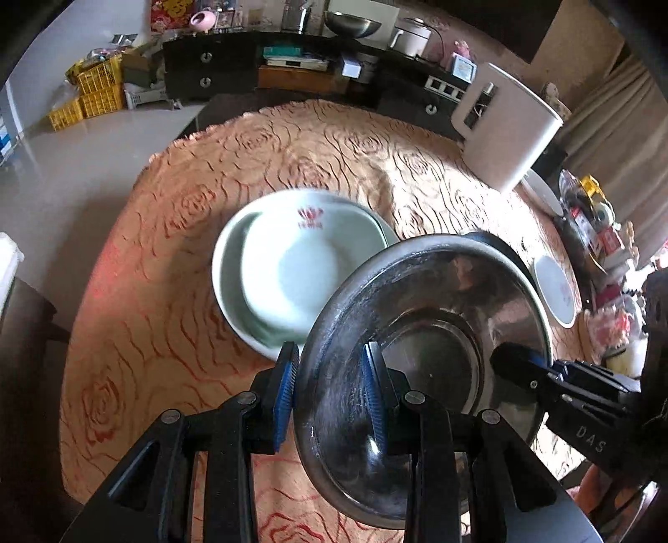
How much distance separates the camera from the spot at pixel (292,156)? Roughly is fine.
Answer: 318 mm
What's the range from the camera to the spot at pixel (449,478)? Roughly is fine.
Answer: 44 mm
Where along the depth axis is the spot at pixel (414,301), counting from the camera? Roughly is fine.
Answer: 156 mm
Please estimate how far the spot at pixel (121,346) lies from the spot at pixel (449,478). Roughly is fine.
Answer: 253 mm
